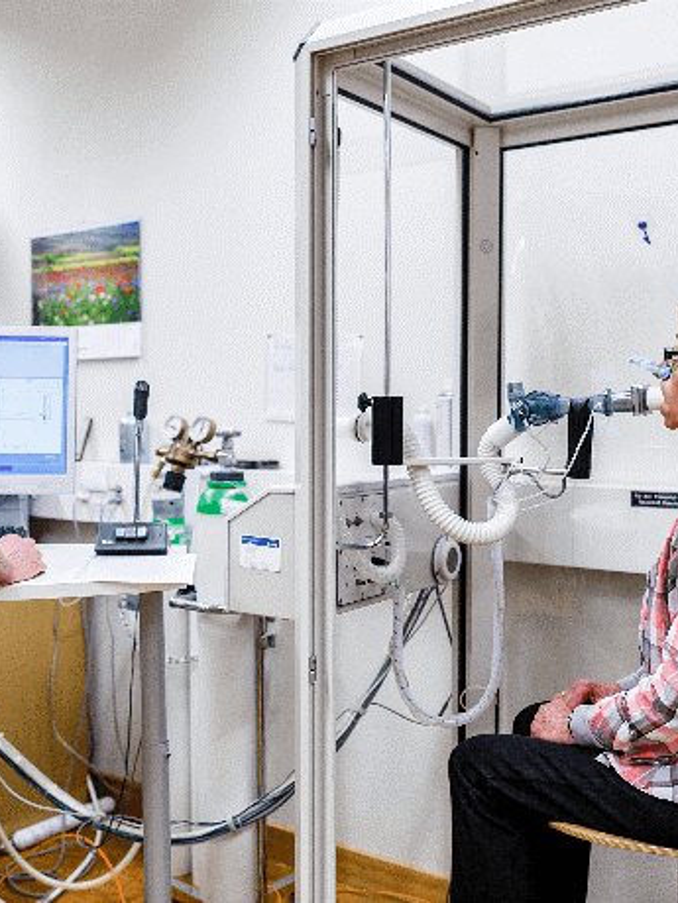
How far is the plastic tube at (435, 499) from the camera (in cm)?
172.6
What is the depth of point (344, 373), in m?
2.439
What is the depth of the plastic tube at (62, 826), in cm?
256.8
